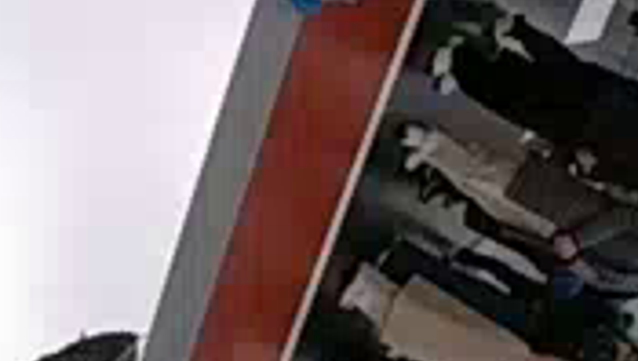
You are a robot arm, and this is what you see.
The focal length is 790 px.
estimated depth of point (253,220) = 280.6 cm.
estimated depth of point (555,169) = 342.7 cm.
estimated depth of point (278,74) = 244.2 cm.
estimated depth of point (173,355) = 273.0 cm.
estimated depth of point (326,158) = 310.1 cm.
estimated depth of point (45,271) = 48.3 cm.
